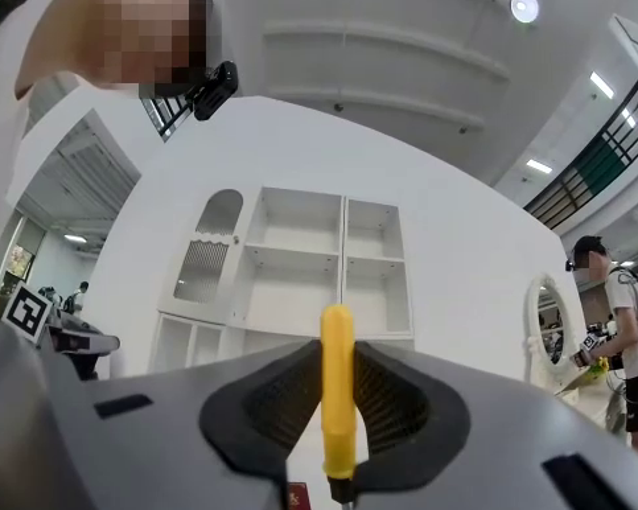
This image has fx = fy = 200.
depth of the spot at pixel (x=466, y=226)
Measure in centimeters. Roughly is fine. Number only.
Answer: 116
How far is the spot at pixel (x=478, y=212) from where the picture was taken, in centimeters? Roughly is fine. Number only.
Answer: 123
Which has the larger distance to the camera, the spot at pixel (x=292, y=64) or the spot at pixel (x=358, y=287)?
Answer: spot at pixel (x=292, y=64)
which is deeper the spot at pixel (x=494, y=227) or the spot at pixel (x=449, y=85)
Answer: spot at pixel (x=449, y=85)
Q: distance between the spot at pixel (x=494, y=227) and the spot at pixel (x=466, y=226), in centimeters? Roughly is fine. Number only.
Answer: 29
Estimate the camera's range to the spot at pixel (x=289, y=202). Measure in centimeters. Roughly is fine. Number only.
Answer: 102
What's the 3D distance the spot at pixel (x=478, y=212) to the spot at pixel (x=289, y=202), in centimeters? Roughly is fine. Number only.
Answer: 139
